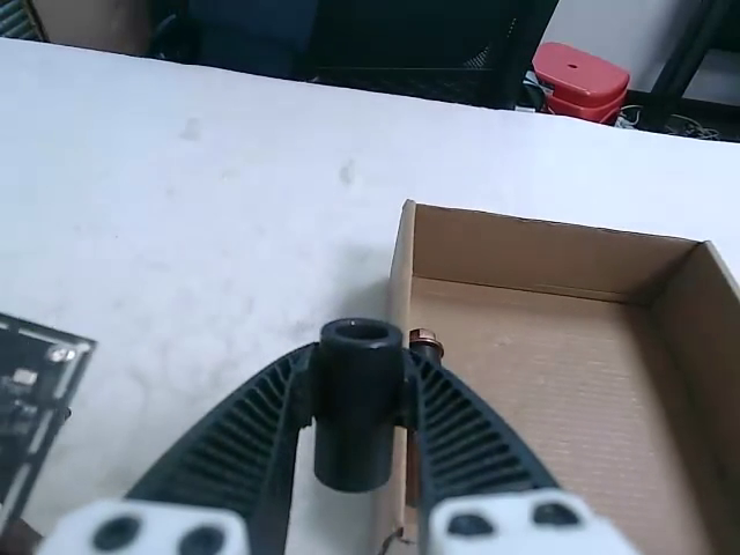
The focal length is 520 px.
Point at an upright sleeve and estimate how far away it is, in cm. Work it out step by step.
Location: (356, 405)
Opposite edges: (311, 405), (401, 405)
Size in pixels = 401 - 311 = 90 px
Physical size ≈ 2.1 cm
Distance = focal length · physical size / size in pixels = 520 · 2.1 / 90 = 12.1 cm
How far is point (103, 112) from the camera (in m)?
0.352
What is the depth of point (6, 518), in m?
0.177
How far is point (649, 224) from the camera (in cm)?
34.3
